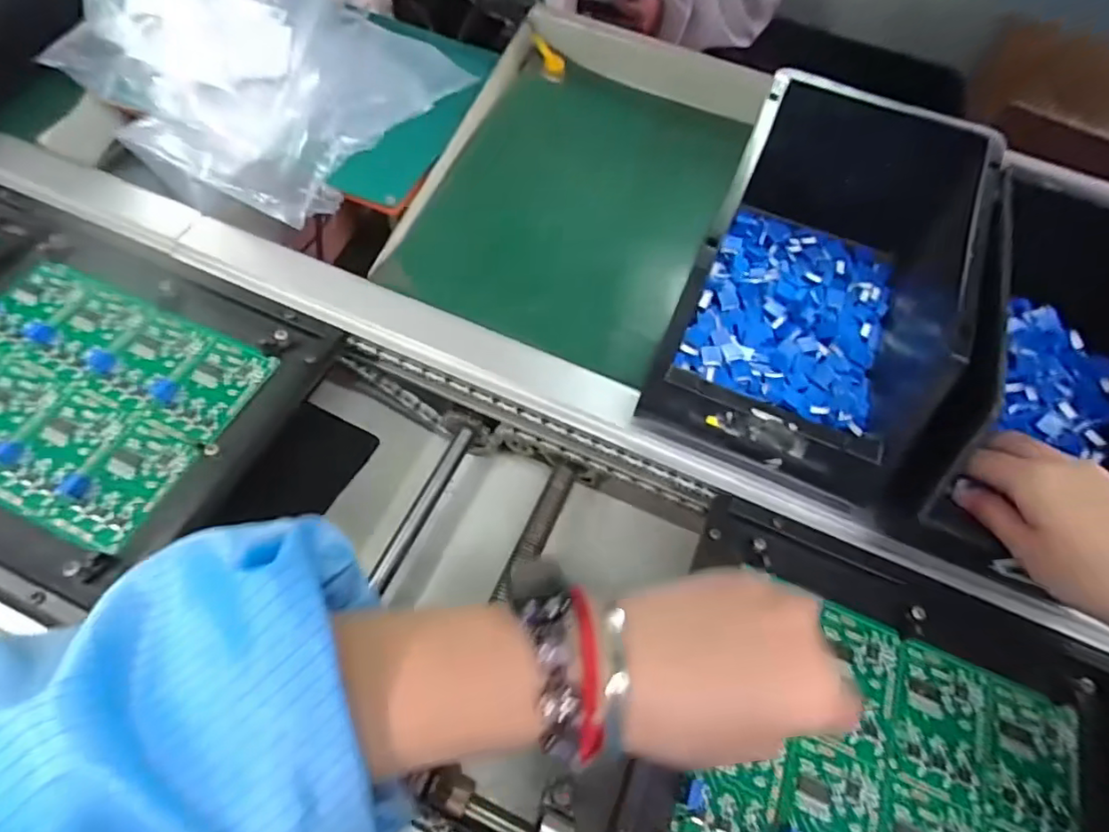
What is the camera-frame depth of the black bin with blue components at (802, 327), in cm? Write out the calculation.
Opposite edges: (915, 106), (764, 466)
True size parallel to the image plane ≈ 25.9 cm
Size in pixels = √((915 - 764)² + (466 - 106)²) = 390 px
Focal length ≈ 590 px
Depth = focal length × true size / size in pixels = 590 × 25.9 / 390 = 39.2 cm
